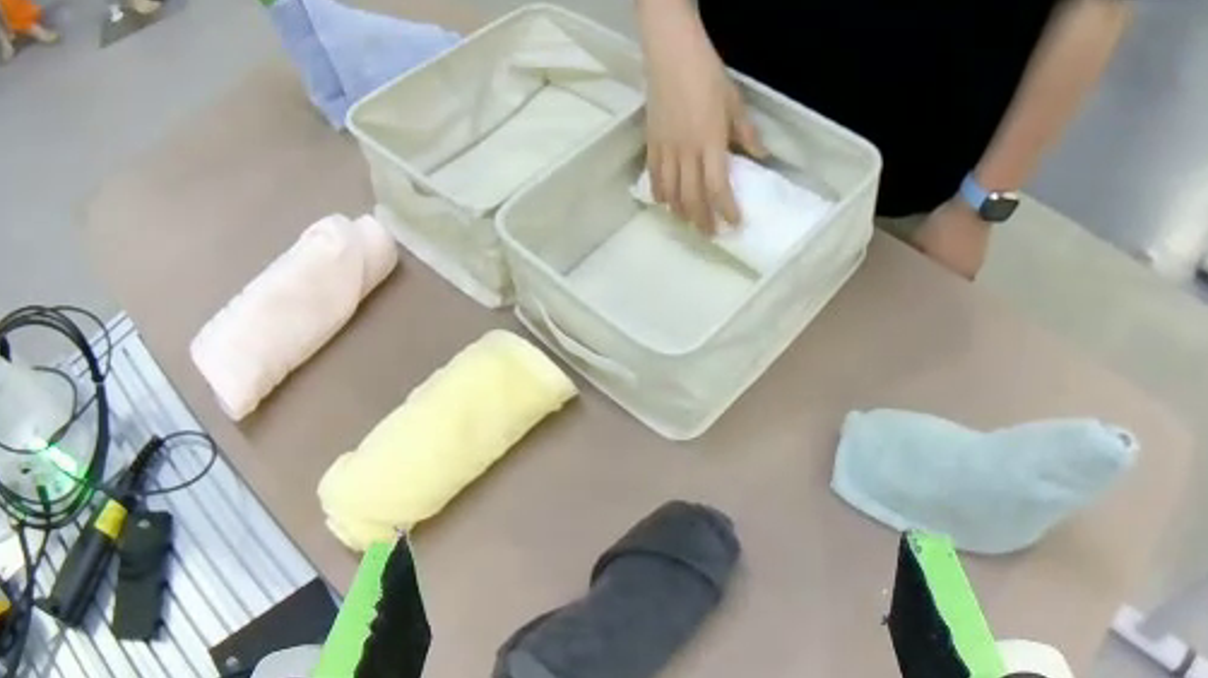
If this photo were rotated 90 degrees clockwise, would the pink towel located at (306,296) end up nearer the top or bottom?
Top

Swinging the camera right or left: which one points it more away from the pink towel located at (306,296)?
Right

